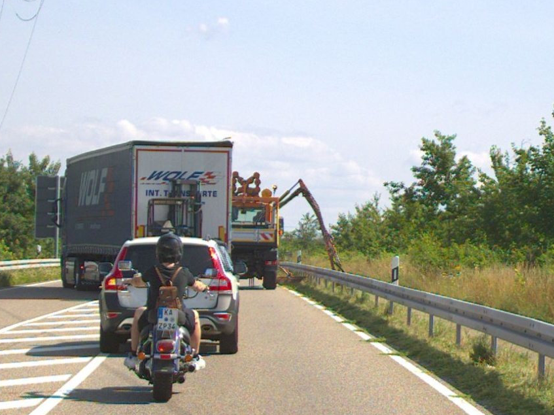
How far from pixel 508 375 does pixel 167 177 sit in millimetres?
33952

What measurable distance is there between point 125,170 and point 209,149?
570 cm

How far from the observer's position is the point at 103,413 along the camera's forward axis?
63.6 ft

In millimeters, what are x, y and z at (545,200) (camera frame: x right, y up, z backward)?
(9252, 223, -77203)

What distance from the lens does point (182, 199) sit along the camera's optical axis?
56646 mm

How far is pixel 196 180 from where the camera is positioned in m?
56.8

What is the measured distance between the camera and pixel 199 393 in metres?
21.9

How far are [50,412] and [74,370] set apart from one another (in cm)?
606

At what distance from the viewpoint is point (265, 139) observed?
56.9 metres

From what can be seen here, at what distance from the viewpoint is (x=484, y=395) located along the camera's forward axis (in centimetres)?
2144

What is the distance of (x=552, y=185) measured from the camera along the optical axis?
73734mm

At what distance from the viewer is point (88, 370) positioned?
82.1ft

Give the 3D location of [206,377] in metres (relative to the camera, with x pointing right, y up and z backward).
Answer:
(-0.77, -1.83, -24.32)

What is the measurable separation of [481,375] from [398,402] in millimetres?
3795

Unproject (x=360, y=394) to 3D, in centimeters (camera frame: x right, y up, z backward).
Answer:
(81, -182, -2192)

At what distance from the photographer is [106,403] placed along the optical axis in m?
20.2
